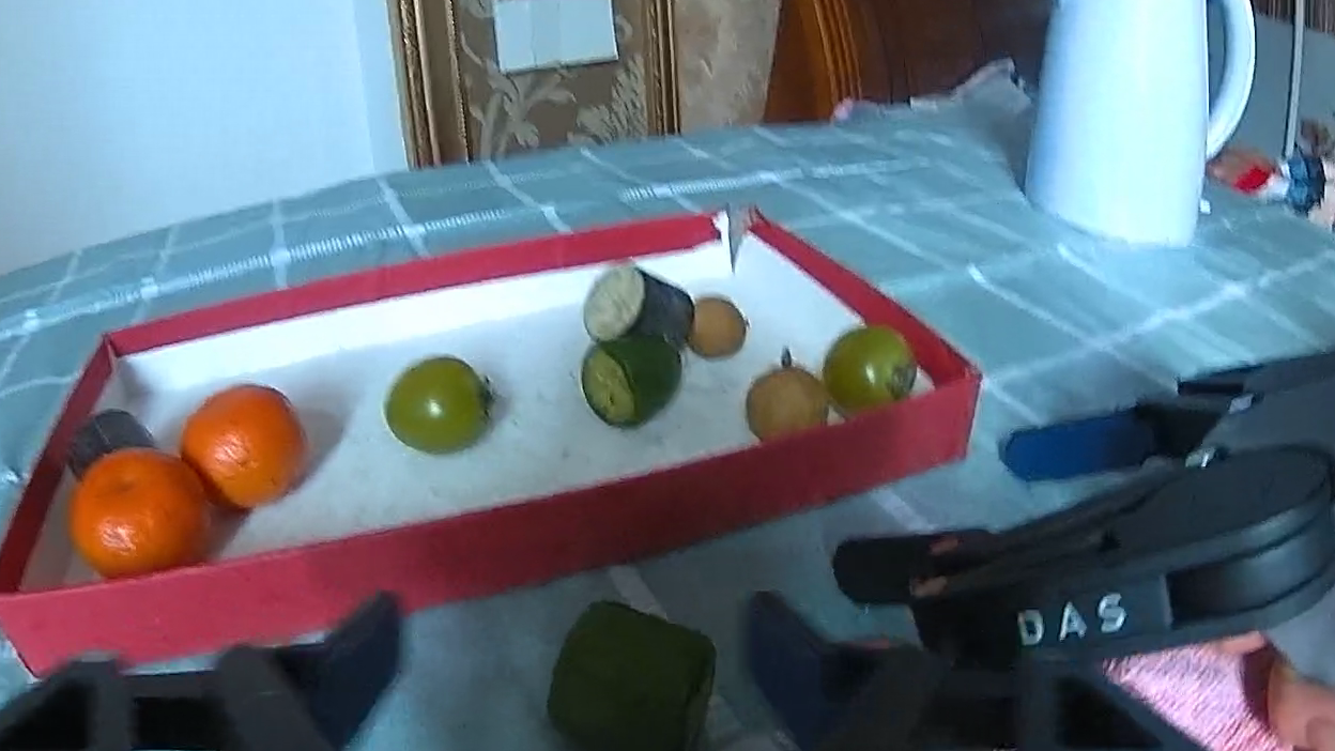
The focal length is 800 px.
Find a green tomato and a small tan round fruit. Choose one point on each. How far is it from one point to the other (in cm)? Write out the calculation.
Green tomato: pixel (440, 402), depth ≈ 25.8 cm
Small tan round fruit: pixel (719, 330), depth ≈ 31.2 cm
Offset across the image ≈ 10.5 cm
Depth offset = 31.2 - 25.8 = 5.4 cm
Straight-line distance = √(offset across the image² + depth offset²) = √(10.5² + 5.4²) = 11.8 cm
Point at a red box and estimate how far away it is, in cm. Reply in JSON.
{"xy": [535, 503], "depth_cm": 19.6}
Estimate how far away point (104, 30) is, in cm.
66.2
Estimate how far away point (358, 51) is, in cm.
83.9
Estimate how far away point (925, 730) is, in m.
0.077
